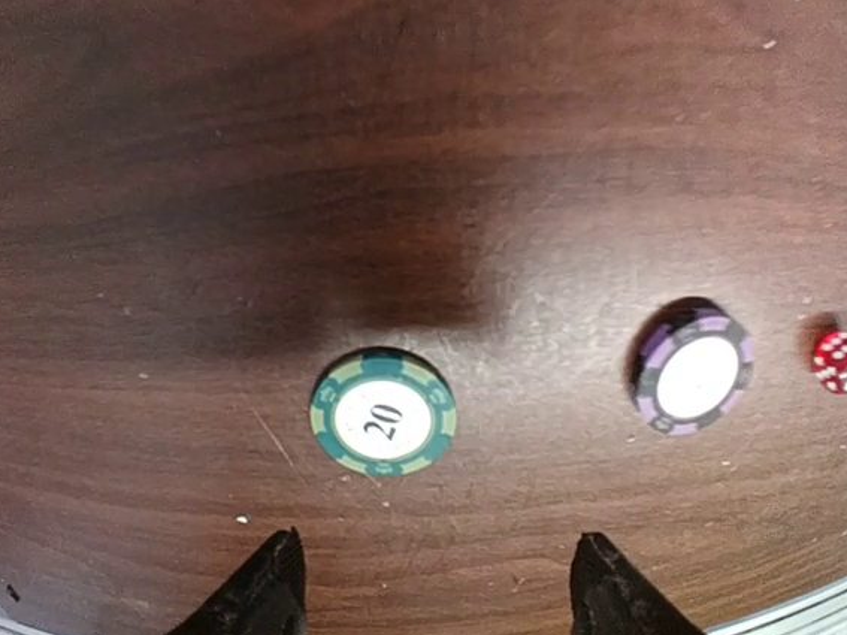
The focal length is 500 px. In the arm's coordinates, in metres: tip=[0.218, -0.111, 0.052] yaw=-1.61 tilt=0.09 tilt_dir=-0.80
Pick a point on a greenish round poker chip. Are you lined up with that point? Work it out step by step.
Greenish round poker chip: pixel (384, 405)
Spot straight below the gripper: (427, 434)
Error right in the picture: about -0.010 m
Error up in the picture: about 0.011 m
Picture right, in the arm's axes = (cos(yaw), sin(yaw)) = (cos(-1.61), sin(-1.61)) = (-0.039, -0.999)
Picture up, in the arm's axes = (-sin(yaw), cos(yaw)) = (0.999, -0.039)
Move = error right * picture right + error up * picture up = -0.010 * (-0.039, -0.999) + 0.011 * (0.999, -0.039) = (0.011, 0.010) m
Goal = tip + move = (0.218, -0.111) + (0.011, 0.010) = (0.229, -0.101) m
Length of the move = sqrt(0.011^2 + 0.010^2) = 0.015 m
Lined up (within 0.02 m)? 0.015 < 0.02, so yes
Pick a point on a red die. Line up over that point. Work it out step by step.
Red die: pixel (843, 359)
Spot straight below the gripper: (427, 434)
Error right in the picture: about 0.135 m
Error up in the picture: about 0.020 m
Picture right, in the arm's axes = (cos(yaw), sin(yaw)) = (cos(-1.61), sin(-1.61)) = (-0.039, -0.999)
Picture up, in the arm's axes = (-sin(yaw), cos(yaw)) = (0.999, -0.039)
Move = error right * picture right + error up * picture up = 0.135 * (-0.039, -0.999) + 0.020 * (0.999, -0.039) = (0.015, -0.136) m
Goal = tip + move = (0.218, -0.111) + (0.015, -0.136) = (0.233, -0.247) m
Length of the move = sqrt(0.015^2 + (-0.136)^2) = 0.137 m
Lined up to begin with (within 0.02 m)? 0.137 >= 0.02, so no
